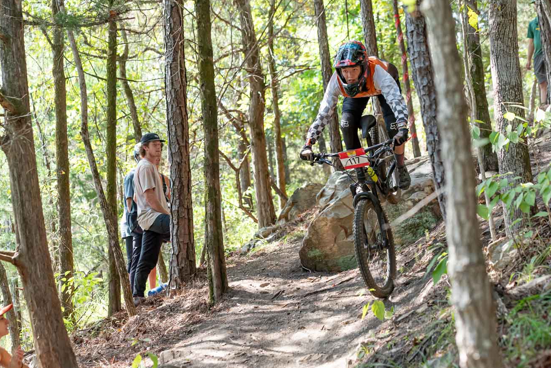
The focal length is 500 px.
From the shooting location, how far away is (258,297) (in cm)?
651

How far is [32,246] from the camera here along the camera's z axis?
457 cm

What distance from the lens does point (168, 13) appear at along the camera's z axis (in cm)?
757

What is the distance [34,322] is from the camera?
460cm

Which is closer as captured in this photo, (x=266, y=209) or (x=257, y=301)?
(x=257, y=301)

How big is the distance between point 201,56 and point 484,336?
5.33 m

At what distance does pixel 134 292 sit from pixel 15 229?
3196 mm

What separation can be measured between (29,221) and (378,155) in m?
3.53

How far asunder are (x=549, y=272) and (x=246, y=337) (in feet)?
10.1

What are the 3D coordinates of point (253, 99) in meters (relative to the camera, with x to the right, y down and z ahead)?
(-0.52, -2.01, 11.83)

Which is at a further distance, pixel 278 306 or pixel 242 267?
pixel 242 267

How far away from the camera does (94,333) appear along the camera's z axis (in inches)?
280

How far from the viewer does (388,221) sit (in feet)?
21.6

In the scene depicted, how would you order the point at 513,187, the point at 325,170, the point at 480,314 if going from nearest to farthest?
the point at 480,314
the point at 513,187
the point at 325,170

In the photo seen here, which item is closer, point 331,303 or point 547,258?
point 547,258

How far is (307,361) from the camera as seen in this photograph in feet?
14.9

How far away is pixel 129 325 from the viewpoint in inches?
263

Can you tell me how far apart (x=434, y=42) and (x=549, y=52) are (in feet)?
31.3

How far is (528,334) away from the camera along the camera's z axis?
2898mm

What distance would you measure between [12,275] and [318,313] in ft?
65.6

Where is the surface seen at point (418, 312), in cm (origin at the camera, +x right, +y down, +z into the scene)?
(120, 109, 422)

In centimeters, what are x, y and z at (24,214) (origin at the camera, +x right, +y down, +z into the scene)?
(-231, 28, 454)

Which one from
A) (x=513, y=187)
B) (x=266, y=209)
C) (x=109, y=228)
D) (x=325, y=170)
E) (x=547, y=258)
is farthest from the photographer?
(x=325, y=170)
